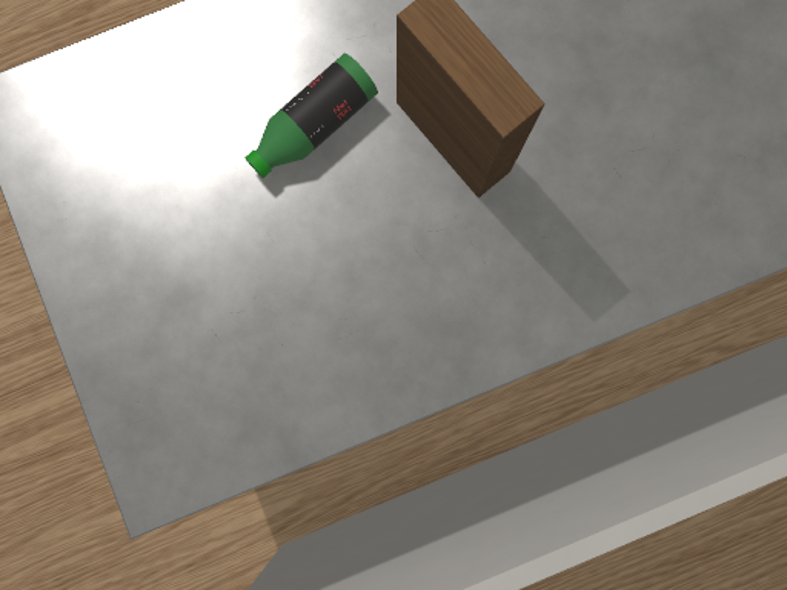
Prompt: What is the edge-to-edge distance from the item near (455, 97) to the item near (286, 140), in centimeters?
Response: About 2.0 cm

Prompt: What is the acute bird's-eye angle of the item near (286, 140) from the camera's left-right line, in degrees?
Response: About 43°

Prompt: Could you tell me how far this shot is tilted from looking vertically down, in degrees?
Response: About 6°

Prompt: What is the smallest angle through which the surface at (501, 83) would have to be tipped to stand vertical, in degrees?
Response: About 90°

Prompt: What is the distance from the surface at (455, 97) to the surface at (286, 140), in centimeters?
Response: About 23.3 cm

